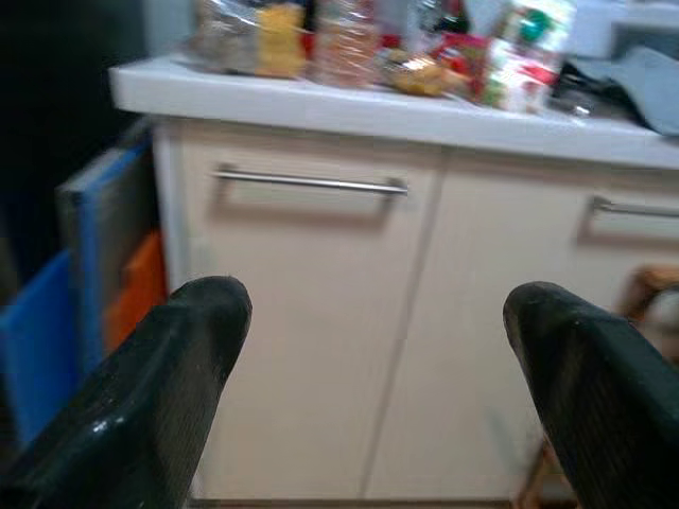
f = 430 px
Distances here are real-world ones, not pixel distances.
The point at <387, 393> and the point at <542, 220> are 35.5 cm apart.
Between the point at <387, 393> and the point at <242, 233>, the greater distance from the camera belongs to the point at <387, 393>.
The camera sees the point at <555, 274> at a depth of 60.4 cm.
From the viewpoint of this photo, the point at <542, 220> is 55.9 cm away.
The distance from the camera to the point at <102, 214> is 45.0 cm.
The scene depth at the point at <603, 230> is 57.1 cm.
The depth of the point at <406, 299> is 60.4 cm.
